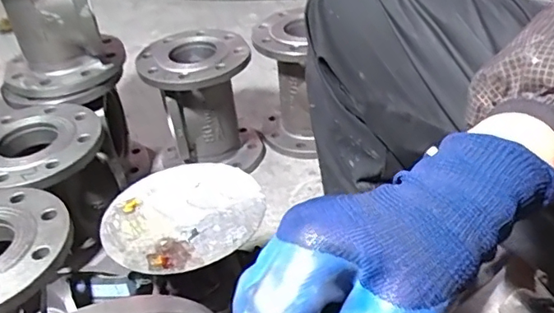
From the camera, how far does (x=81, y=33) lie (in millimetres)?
818

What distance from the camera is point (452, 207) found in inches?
9.06

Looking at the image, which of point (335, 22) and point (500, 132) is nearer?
point (500, 132)

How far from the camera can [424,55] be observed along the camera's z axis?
1.430ft

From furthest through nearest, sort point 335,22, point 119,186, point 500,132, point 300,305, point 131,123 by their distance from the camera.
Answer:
point 131,123 → point 119,186 → point 335,22 → point 500,132 → point 300,305

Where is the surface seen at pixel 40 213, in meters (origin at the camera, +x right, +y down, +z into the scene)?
(-0.271, 0.066, 0.607)

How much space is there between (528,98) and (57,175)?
56.4 centimetres

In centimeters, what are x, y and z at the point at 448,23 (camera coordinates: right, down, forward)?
(13.9, -10.8, 42.9)

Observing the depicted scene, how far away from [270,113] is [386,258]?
3.188 ft

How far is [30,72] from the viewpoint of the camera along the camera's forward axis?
83.1 cm

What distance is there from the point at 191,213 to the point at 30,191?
227 millimetres

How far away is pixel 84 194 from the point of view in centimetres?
76.5

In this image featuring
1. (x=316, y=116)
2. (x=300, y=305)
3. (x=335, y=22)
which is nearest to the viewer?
(x=300, y=305)

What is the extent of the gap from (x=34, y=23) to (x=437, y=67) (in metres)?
0.638

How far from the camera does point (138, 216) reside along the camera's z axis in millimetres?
558

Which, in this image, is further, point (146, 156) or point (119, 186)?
point (146, 156)

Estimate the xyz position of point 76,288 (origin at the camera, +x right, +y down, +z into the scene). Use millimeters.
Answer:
(-235, 155, 621)

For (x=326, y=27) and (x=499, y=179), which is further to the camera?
(x=326, y=27)

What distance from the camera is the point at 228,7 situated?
1.803 m

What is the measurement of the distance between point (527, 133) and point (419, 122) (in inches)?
7.21

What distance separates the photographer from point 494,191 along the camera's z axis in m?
0.239

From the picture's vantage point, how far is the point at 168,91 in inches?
34.70

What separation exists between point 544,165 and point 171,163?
0.835 metres
